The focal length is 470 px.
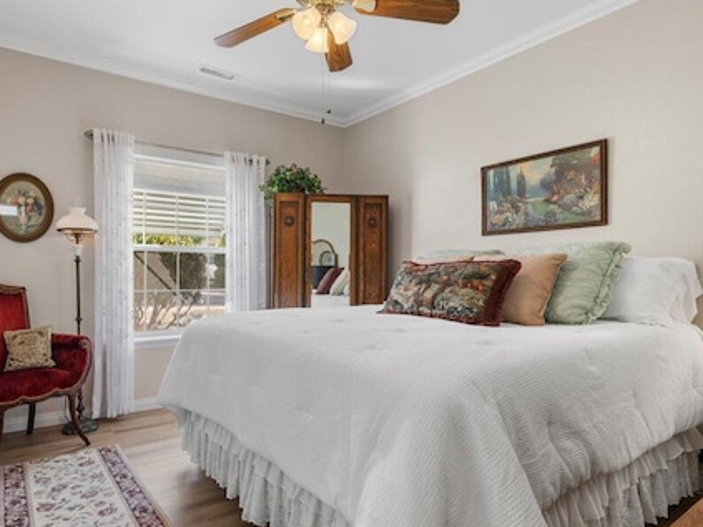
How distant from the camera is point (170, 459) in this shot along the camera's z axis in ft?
8.69

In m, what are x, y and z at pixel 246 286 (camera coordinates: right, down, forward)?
(-0.98, 0.22, 4.19)

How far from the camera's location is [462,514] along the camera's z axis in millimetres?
1193

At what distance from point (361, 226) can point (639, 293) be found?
2.29 metres

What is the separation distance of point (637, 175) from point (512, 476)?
2428 mm

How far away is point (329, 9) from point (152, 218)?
2.43 metres

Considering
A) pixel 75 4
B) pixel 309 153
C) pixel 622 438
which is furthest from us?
pixel 309 153

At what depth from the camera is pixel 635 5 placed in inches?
120

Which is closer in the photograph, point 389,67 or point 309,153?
point 389,67

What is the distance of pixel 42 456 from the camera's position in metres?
2.57

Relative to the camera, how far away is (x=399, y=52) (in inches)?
145

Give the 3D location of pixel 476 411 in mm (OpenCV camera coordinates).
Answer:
(318, 391, 1264)

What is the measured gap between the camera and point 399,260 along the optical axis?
4503 millimetres

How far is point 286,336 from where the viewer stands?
74.2 inches

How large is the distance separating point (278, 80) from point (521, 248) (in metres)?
2.43

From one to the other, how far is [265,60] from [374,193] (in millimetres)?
1682

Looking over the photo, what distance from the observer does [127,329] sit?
347 cm

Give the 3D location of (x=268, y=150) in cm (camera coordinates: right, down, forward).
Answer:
(-83, -109, 454)

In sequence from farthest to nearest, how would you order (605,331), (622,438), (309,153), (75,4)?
1. (309,153)
2. (75,4)
3. (605,331)
4. (622,438)

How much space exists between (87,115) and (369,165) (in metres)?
2.63

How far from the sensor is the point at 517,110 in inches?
142

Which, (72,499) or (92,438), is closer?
(72,499)

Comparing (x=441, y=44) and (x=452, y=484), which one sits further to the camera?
(x=441, y=44)
